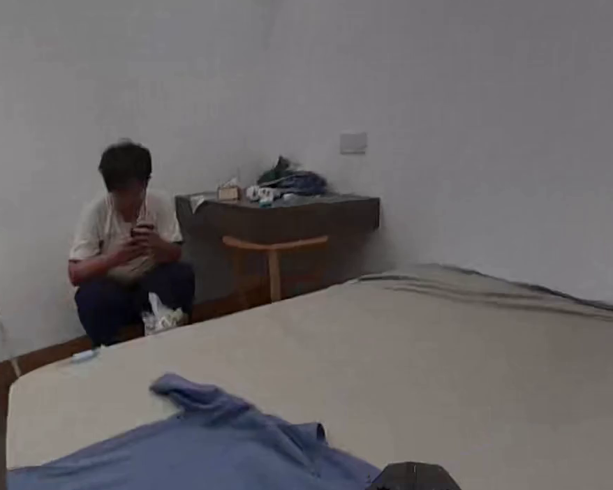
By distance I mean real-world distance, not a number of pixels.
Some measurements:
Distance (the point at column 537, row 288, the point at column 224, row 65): 2048 mm
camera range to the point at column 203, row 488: 459 mm
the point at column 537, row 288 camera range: 1199 mm
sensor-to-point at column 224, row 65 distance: 2228 mm
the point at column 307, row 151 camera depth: 2165 mm
